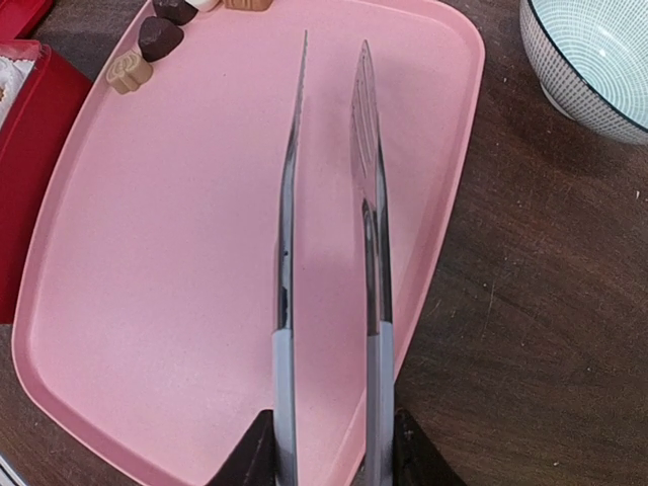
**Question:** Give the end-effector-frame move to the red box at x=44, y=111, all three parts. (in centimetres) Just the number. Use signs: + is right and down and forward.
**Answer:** [-16.8, -9.9, +9.7]

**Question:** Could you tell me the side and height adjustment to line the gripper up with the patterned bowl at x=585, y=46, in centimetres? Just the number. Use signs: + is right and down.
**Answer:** [+15.1, -13.7]

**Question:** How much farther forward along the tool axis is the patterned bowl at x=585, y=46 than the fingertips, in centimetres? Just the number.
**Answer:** 11.4

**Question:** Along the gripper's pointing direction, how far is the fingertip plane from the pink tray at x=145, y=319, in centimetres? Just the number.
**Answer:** 6.4

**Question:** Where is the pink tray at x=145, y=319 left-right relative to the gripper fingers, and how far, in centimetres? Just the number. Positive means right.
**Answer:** -9.6

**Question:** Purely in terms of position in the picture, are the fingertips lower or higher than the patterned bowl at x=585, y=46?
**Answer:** lower

